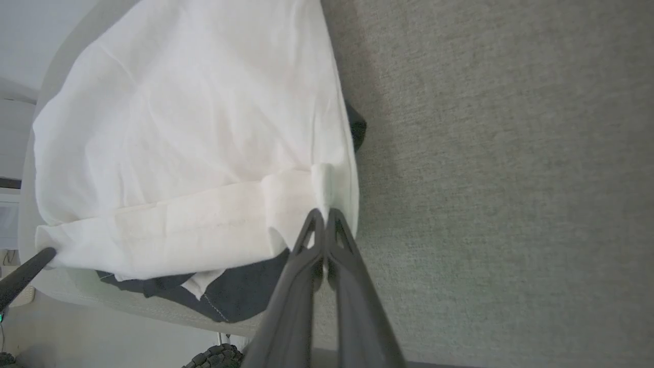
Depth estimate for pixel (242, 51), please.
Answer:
12.5 cm.
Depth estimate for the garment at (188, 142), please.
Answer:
14.0 cm.
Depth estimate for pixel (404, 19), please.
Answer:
12.2 cm.
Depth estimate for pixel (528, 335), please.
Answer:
10.1 cm.
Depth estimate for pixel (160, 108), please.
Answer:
14.8 cm.
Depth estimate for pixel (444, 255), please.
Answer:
11.4 cm.
